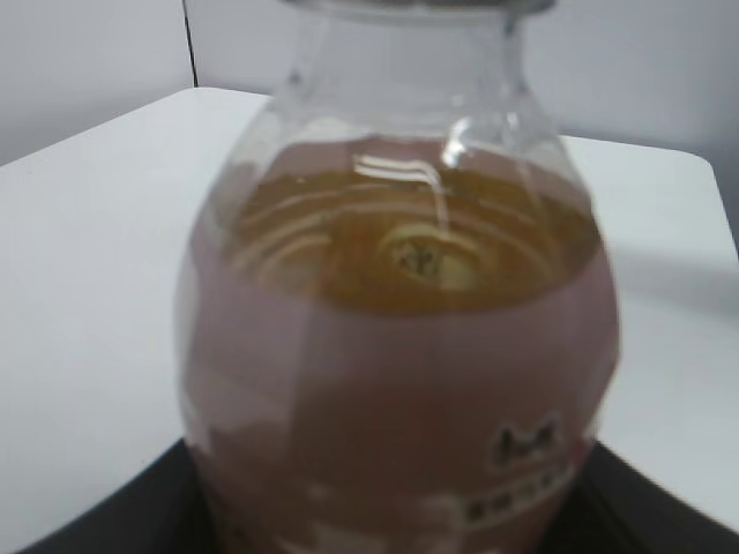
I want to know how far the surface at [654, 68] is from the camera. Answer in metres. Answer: 0.439 m.
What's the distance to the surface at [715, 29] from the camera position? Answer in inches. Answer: 16.1 in.
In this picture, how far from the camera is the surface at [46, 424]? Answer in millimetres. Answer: 224 mm.
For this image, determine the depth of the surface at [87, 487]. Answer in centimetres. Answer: 20.2 cm.
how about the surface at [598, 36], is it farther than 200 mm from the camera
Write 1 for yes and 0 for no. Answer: 1
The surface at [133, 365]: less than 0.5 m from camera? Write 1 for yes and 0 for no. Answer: 1
